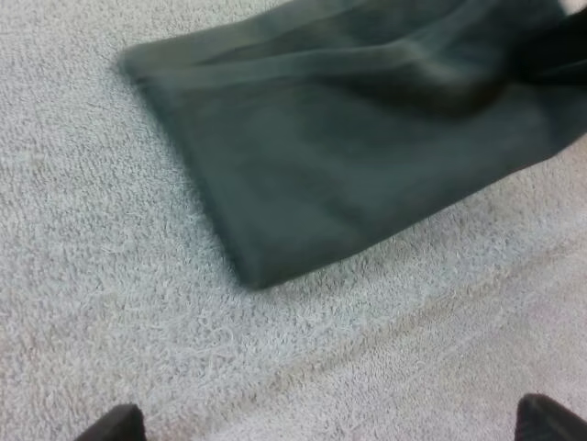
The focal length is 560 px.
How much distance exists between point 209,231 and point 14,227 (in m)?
0.08

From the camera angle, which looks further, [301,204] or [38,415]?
[301,204]

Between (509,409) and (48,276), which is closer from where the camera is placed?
(48,276)

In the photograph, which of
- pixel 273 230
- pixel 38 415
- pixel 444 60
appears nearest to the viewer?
pixel 38 415

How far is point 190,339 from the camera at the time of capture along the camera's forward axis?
0.814ft

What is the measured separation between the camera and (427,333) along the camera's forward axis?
0.31 m

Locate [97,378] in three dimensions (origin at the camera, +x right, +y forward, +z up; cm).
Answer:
(-8.4, 22.6, -5.9)

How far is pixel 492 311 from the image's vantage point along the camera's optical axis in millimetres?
340

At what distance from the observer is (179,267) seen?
255 mm

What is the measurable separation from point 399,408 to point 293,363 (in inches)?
2.55

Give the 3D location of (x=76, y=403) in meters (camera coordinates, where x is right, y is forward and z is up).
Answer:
(-0.090, 0.220, -0.068)

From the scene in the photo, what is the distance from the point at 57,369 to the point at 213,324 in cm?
6.6

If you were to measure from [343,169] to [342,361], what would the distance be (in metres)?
0.10

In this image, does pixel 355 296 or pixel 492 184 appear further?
pixel 492 184

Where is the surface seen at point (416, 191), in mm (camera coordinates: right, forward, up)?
(64, 323, 22)

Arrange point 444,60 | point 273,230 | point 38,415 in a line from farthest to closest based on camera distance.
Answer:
point 444,60 → point 273,230 → point 38,415

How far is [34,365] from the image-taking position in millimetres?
217

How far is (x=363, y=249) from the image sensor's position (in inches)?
12.04

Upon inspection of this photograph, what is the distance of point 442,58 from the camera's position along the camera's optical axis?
0.35 meters

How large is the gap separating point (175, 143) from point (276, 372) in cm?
11.9

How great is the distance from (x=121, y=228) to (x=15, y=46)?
0.303 ft

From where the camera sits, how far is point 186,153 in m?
0.27

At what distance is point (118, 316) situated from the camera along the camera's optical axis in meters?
0.24
